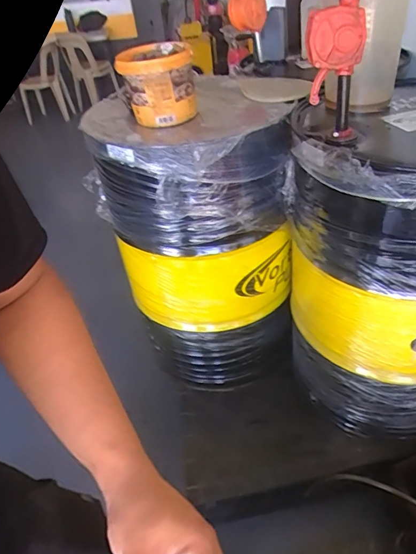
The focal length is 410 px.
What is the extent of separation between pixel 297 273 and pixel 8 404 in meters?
0.713

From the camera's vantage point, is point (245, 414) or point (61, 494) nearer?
point (61, 494)

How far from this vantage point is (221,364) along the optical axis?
52.31 inches

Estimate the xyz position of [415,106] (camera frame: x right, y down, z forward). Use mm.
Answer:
(466, -385, 865)

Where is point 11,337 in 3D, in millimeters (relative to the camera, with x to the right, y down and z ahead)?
(-192, 58, 420)

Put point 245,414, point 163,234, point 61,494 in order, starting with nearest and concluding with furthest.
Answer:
point 61,494, point 163,234, point 245,414

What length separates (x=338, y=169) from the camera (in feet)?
2.418

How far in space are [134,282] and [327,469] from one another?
74.8 centimetres

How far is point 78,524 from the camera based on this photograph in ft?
2.031

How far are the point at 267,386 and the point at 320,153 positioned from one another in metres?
0.841

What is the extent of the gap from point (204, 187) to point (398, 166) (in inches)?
16.83

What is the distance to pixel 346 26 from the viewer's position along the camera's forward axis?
66.7cm

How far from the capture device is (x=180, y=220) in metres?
0.983

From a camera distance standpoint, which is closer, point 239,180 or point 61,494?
point 61,494

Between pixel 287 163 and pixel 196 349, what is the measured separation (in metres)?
0.633

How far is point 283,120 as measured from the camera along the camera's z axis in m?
0.915

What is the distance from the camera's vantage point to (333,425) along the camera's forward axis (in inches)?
47.13

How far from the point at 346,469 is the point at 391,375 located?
30.1 cm

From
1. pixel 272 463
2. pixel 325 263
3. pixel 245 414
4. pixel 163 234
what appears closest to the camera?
pixel 325 263

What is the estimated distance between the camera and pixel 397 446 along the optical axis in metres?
1.103

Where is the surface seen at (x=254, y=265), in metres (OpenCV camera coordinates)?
(0.128, -0.034, 1.102)

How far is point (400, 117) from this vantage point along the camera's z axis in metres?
0.824
